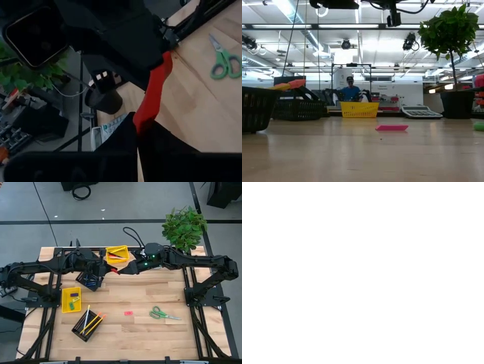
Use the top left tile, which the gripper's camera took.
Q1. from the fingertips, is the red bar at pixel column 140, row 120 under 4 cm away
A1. Yes.

